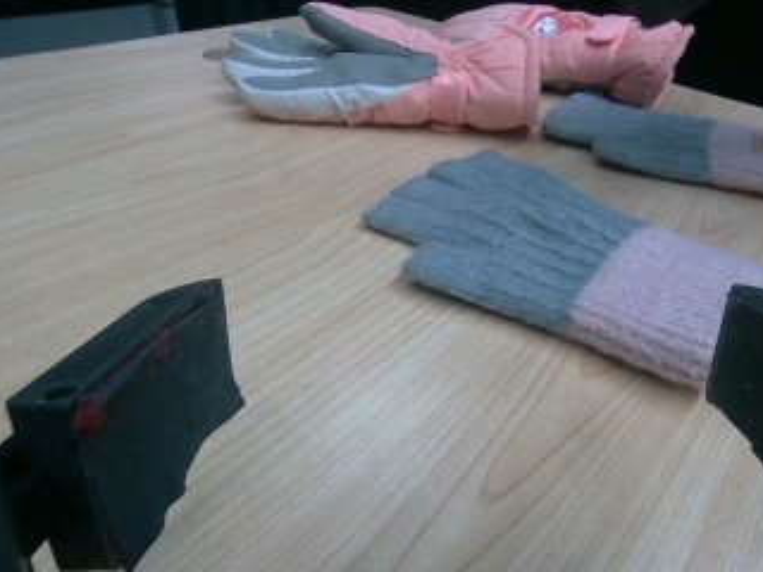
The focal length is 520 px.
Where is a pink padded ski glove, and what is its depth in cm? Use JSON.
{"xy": [385, 75], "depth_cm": 31.5}
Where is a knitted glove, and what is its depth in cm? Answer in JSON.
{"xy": [680, 148], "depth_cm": 30.1}
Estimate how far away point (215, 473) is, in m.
0.14
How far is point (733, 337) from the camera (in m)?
0.09
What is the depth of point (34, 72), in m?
0.37
